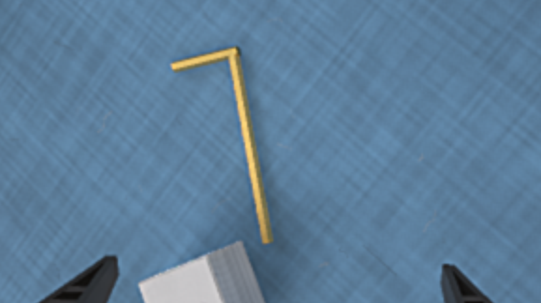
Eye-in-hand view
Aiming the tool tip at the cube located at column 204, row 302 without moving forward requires 27 mm left and 33 mm down.
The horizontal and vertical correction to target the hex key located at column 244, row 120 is 18 mm left and 10 mm up.
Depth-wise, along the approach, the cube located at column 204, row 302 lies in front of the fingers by 30 mm.
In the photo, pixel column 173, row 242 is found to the left of the gripper.
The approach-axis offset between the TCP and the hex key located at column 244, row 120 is 72 mm.
